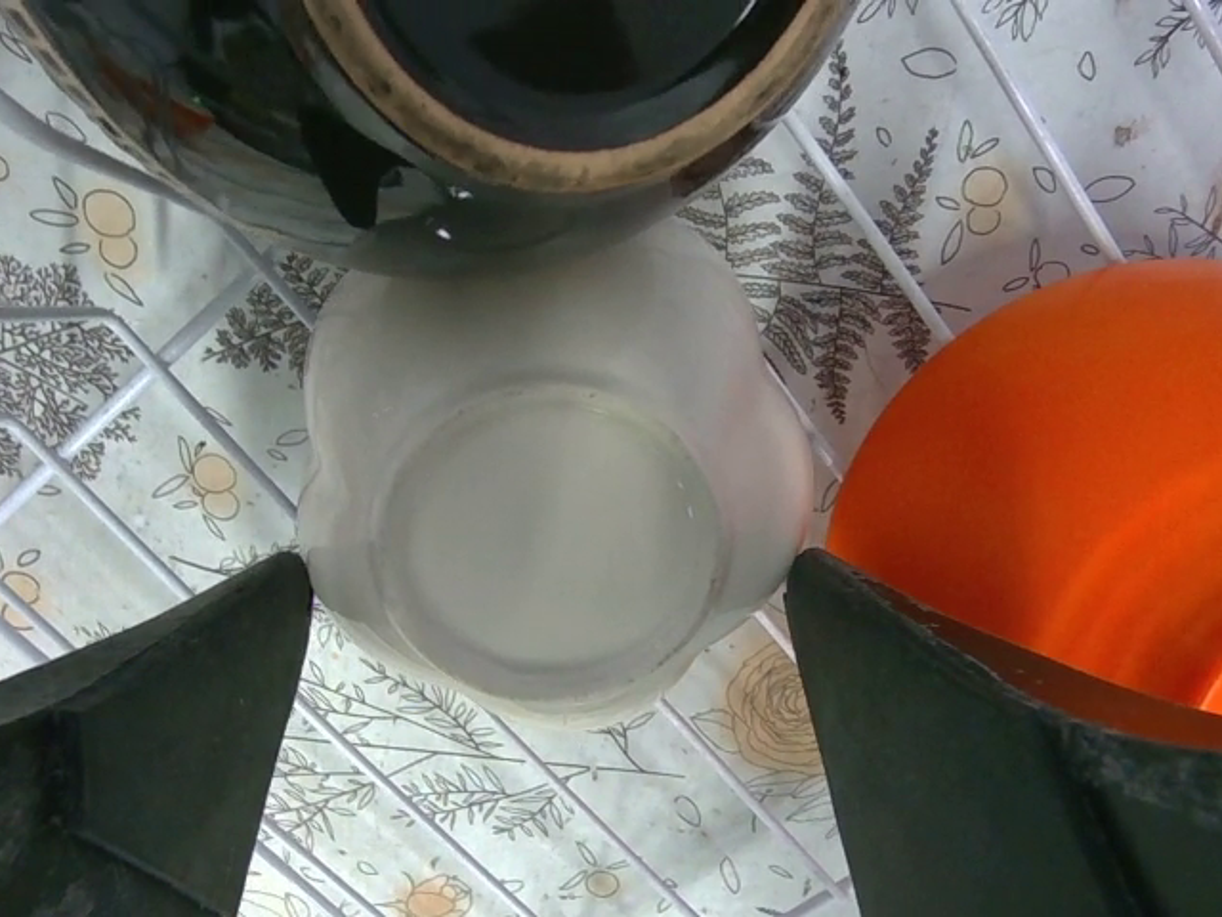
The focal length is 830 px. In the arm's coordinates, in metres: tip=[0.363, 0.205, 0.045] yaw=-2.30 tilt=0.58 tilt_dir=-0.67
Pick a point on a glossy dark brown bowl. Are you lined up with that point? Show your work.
Glossy dark brown bowl: at (417, 134)
Spot straight below the gripper: (547, 569)
Gap right in the image ≈ -0.007 m
Gap up in the image ≈ 0.068 m
Image right, in the arm's axes = (cos(yaw), sin(yaw)) = (cos(-2.30), sin(-2.30)) = (-0.666, -0.746)
Image up, in the arm's axes = (-sin(yaw), cos(yaw)) = (0.746, -0.666)
Move = gap right × image right + gap up × image up = -0.007 × (-0.666, -0.746) + 0.068 × (0.746, -0.666) = (0.055, -0.040) m
Target = tip + move = (0.363, 0.205) + (0.055, -0.040) = (0.418, 0.165) m
Length of the move = √(0.055² + (-0.040)²) = 0.068 m
Lined up (within 0.02 m)? 0.068 ≥ 0.02, so no
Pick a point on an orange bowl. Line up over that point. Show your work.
Orange bowl: at (1098, 495)
Spot straight below the gripper: (547, 569)
Gap right in the image ≈ 0.083 m
Gap up in the image ≈ 0.022 m
Image right, in the arm's axes = (cos(yaw), sin(yaw)) = (cos(-2.30), sin(-2.30)) = (-0.666, -0.746)
Image up, in the arm's axes = (-sin(yaw), cos(yaw)) = (0.746, -0.666)
Move = gap right × image right + gap up × image up = 0.083 × (-0.666, -0.746) + 0.022 × (0.746, -0.666) = (-0.039, -0.077) m
Target = tip + move = (0.363, 0.205) + (-0.039, -0.077) = (0.324, 0.128) m
Length of the move = √((-0.039)² + (-0.077)²) = 0.086 m
Lined up already (within 0.02 m)? 0.086 ≥ 0.02, so no
